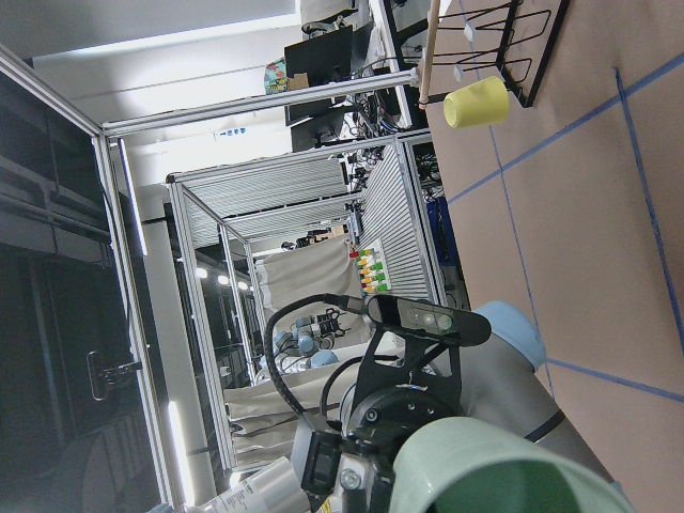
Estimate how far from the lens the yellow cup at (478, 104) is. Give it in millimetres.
780
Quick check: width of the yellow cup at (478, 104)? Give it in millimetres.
64
